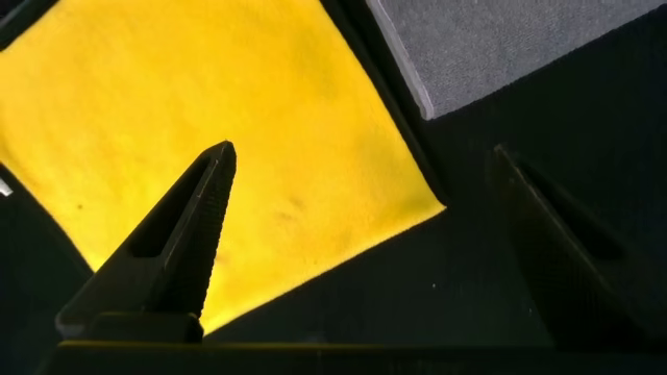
Input: For this image, determine the depth of point <148, 269>. Roughly is fine. Use a full sentence.
Output: The z-distance from the camera to point <148, 269> is 7 centimetres.
Input: So how far is point <186, 22> from point <572, 53>? Roughly is fine. Use a full sentence.
Output: Point <186, 22> and point <572, 53> are 27 centimetres apart.
Input: What's the difference between how far point <471, 253> is and how far point <173, 259> is from the camera? Roughly is fine. Use a full sentence.
Output: The additional distance from the camera to point <471, 253>, beyond point <173, 259>, is 18 centimetres.
Input: how far away is point <572, 53> from the camera in this shot
Roughly is fine. Use a full sentence.
Output: Seen from the camera, point <572, 53> lies at a depth of 22 centimetres.
